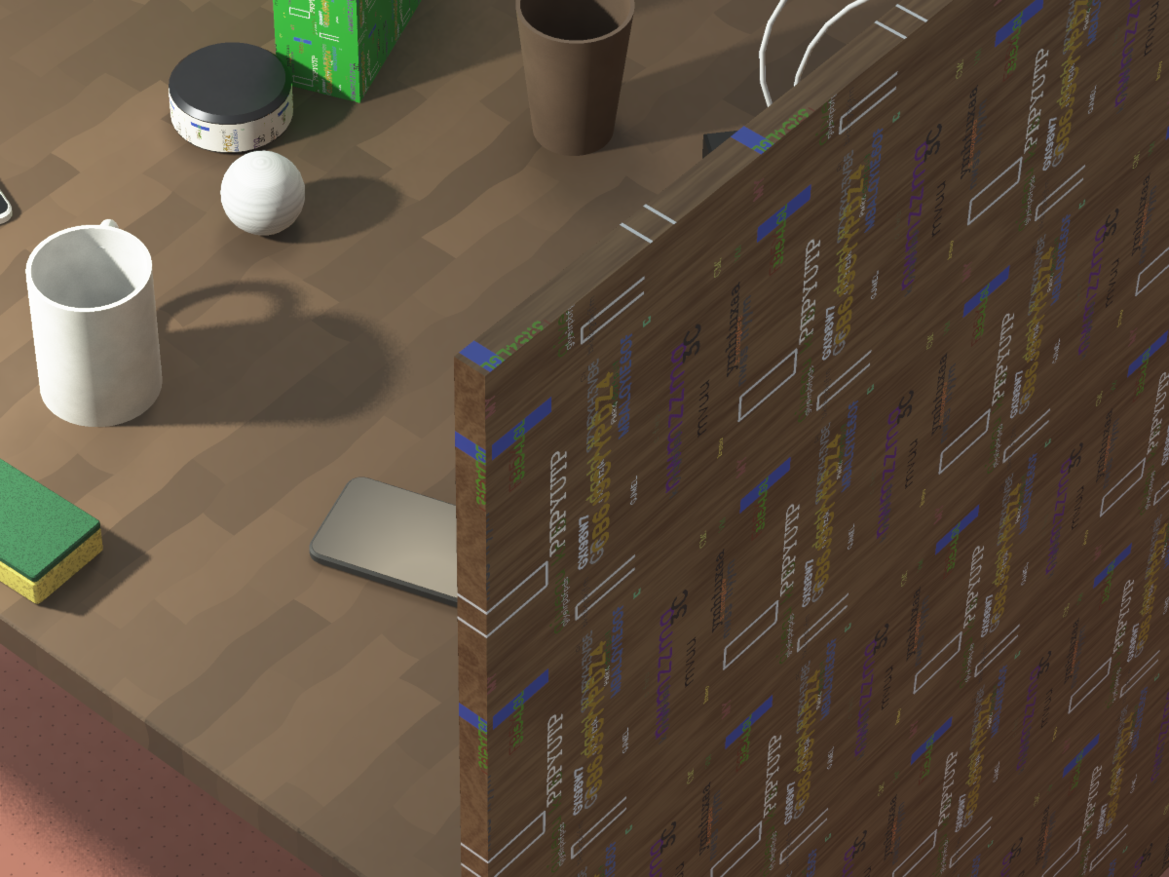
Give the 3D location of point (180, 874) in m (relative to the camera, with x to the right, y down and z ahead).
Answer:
(-0.324, 0.350, 3.153)

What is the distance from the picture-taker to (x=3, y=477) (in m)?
2.464

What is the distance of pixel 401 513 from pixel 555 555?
45.5 centimetres

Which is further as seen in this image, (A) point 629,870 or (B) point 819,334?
(A) point 629,870

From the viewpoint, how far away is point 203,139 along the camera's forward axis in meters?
2.706

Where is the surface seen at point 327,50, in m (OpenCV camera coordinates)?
(-0.178, -0.269, 2.728)

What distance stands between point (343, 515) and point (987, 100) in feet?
1.754

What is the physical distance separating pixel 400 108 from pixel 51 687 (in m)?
0.762

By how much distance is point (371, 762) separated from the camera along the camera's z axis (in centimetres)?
234.5

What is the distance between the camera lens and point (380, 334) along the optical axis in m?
2.595

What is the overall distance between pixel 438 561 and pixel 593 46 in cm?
40.1

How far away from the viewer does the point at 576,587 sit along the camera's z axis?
6.781ft

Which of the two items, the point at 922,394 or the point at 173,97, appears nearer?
the point at 922,394

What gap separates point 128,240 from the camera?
2.508 meters

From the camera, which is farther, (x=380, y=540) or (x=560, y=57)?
(x=560, y=57)

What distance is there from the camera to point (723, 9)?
2830 millimetres

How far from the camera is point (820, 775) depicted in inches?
97.39
